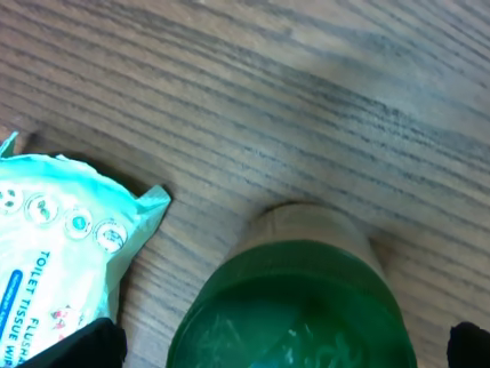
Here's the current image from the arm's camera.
Question: If the green bottle seen at column 290, row 341 slid steadily rightward across the picture while the pale green packet seen at column 62, row 232 stayed put, would their side-to-side gap shrink at first? Format: JSON
Answer: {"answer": "no"}

Question: Which is nearer to bumping into the top border of the picture: the green bottle seen at column 290, row 341 or the pale green packet seen at column 62, row 232? Format: JSON
Answer: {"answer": "the pale green packet"}

Question: To shift a digital zoom from framing the green bottle seen at column 290, row 341 to framing the pale green packet seen at column 62, row 232, which horizontal direction must the view pan in the image, left or right? Format: JSON
Answer: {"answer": "left"}

Question: Subtracting the camera distance of the pale green packet seen at column 62, row 232 from that of the green bottle seen at column 290, row 341, is the result negative or positive? Format: JSON
Answer: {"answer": "negative"}

Question: Suppose the picture is drawn on a screen starting at its bottom row. Which shows up first, the green bottle seen at column 290, row 341 or the pale green packet seen at column 62, row 232? Format: JSON
Answer: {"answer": "the green bottle"}

